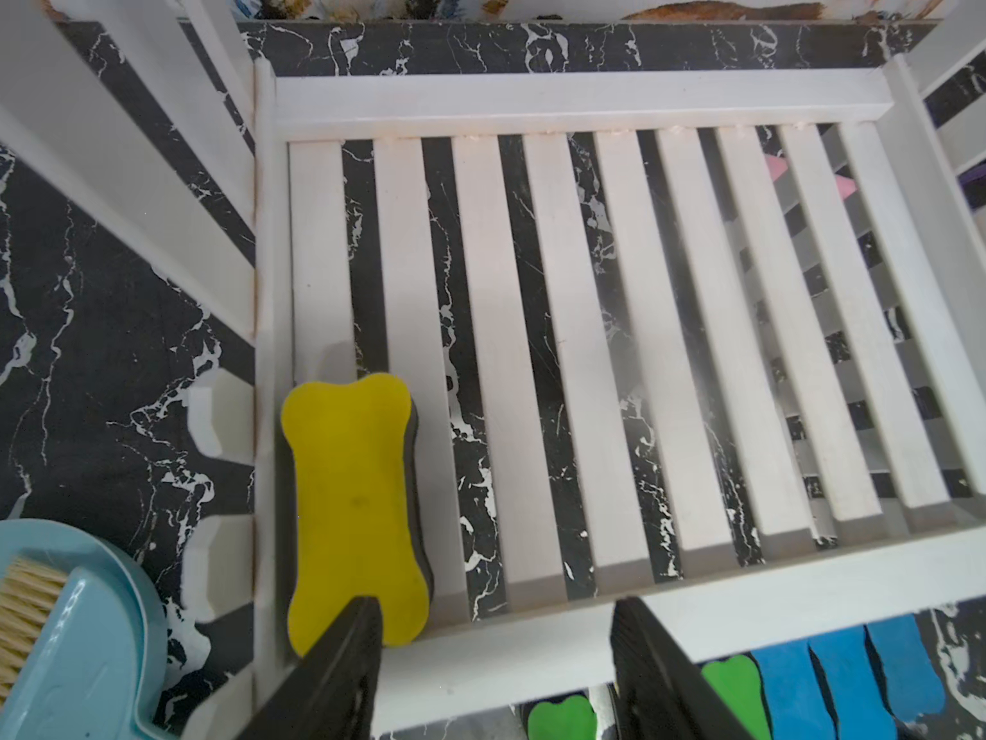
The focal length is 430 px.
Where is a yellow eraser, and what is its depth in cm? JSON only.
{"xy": [348, 426], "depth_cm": 12.6}
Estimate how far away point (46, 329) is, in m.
0.27
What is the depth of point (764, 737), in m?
0.24
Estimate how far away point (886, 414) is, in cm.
16.4
